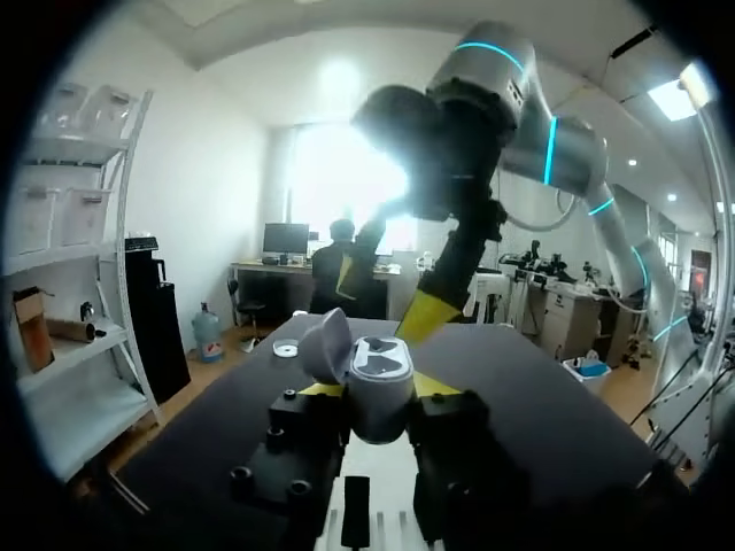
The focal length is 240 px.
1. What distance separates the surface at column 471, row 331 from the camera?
Around 64.5 cm.
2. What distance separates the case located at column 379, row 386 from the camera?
Around 7.8 cm.
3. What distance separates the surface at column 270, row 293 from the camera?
Around 260.4 cm.
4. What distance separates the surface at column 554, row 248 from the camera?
Around 238.8 cm.
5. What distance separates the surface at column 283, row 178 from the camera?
Around 268.5 cm.
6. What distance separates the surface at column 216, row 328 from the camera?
Around 155.5 cm.
